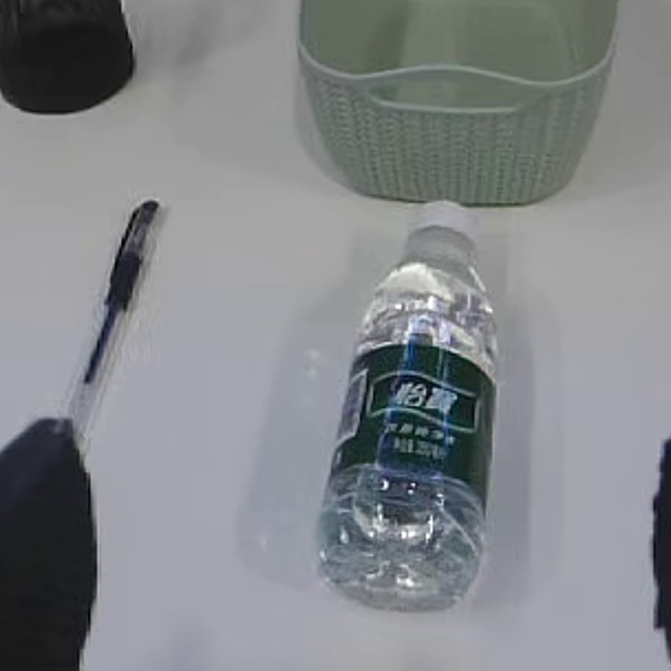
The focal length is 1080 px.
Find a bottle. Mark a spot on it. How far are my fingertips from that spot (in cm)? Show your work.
Where the fingertips would meet: at (366, 445), depth ≈ 12.1 cm
Bottle: at (405, 497), depth ≈ 37.9 cm
Ahead = object depth − fingertip depth = 37.9 − 12.1 = 25.8 cm
Right of the fingertips ≈ 1.1 cm
Down from the fingertips ≈ 7.2 cm
Total distance = √(ahead² + right² + down²) = √(25.8² + 1.1² + 7.2²) = 26.8 cm
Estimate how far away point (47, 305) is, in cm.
51.8
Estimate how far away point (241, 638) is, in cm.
40.2
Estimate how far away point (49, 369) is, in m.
0.492
